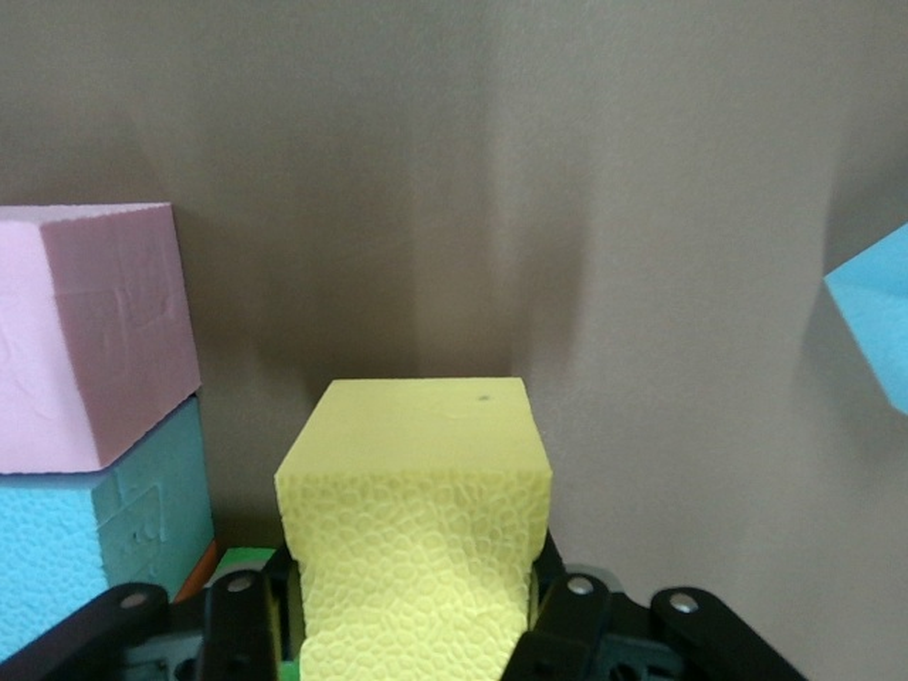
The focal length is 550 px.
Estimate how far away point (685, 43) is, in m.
0.160
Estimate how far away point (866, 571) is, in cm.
21.7
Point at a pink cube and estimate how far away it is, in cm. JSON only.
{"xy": [100, 362], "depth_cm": 13.8}
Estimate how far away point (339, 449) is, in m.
0.128
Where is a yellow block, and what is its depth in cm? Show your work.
Location: (414, 483)
Opposite edges: (284, 529), (545, 529)
Span in pixels = 545 - 284 = 261 px
Physical span ≈ 5.9 cm
Depth = focal length · physical span / span in pixels = 550 · 5.9 / 261 = 12.4 cm
